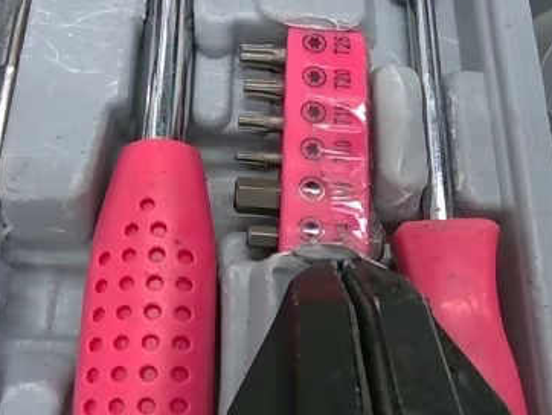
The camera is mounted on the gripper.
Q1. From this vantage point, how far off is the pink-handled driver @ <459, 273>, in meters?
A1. 0.10 m.

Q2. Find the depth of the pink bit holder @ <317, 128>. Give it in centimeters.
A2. 11 cm.

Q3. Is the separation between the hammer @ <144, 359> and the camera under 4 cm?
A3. No.

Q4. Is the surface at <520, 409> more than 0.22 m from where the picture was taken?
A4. No.

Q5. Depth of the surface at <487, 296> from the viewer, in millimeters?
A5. 101 mm.

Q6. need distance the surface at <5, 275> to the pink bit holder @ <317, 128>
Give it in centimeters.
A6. 6 cm.

